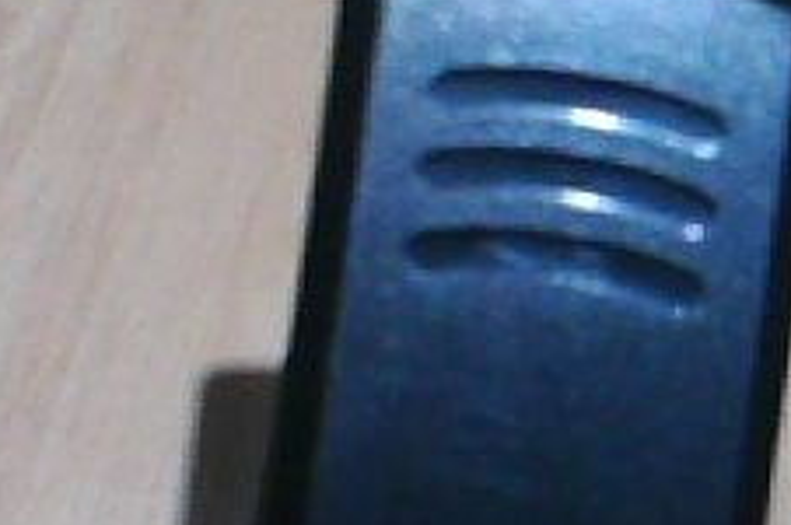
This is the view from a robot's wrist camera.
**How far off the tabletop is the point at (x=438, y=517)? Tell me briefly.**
Its height is 3.2 inches.

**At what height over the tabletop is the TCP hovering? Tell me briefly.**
The tips are 2.3 inches up.

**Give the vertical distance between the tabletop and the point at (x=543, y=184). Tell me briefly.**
It's 3.4 inches up.

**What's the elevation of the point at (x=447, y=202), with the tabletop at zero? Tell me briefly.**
Its height is 3.4 inches.

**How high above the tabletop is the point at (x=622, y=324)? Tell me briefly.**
It's 3.3 inches up.

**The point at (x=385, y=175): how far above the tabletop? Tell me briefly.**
It's 3.4 inches up.

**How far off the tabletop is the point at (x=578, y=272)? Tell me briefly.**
It's 3.3 inches up.

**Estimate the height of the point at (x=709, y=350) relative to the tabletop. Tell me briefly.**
It's 3.3 inches up.

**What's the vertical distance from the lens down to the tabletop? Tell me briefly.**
The camera is at 7.1 inches.

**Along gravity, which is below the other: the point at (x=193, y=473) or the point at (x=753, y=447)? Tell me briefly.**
It's the point at (x=193, y=473).

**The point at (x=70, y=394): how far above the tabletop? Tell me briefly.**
Its height is 0.0 inches.

